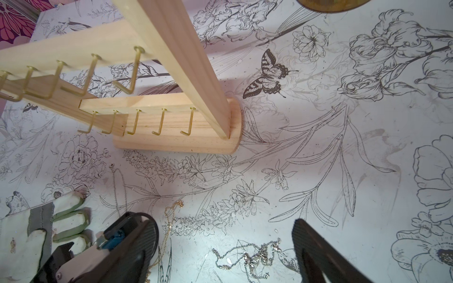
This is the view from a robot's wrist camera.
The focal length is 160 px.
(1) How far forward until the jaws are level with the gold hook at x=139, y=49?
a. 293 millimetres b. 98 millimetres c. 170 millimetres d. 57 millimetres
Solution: d
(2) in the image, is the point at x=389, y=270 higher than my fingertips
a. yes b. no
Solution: b
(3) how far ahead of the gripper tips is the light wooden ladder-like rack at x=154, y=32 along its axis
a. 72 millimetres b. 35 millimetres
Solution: b
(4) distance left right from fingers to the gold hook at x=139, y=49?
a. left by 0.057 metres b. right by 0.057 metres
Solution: a
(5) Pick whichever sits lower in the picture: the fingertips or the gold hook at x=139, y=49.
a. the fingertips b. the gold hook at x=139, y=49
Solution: a
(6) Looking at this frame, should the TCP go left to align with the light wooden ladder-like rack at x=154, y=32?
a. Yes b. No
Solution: a
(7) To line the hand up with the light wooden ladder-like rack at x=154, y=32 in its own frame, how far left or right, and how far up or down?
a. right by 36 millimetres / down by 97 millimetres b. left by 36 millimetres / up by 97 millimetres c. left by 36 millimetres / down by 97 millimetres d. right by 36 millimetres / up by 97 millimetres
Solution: b
